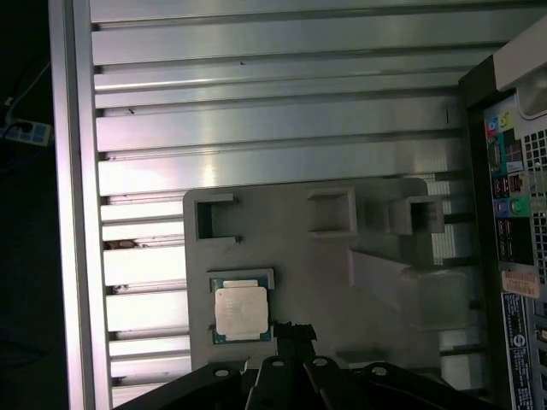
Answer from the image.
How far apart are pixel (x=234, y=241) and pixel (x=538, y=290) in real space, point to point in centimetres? roughly 23.0 cm
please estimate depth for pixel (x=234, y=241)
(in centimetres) roughly 25.7 cm
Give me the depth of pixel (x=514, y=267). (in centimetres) roughly 27.1 cm
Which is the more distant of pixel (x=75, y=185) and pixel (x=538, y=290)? pixel (x=75, y=185)
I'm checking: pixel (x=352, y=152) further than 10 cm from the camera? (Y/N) Y
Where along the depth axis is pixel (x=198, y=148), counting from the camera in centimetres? roughly 30.3 cm
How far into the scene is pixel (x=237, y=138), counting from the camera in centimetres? roughly 30.4 cm
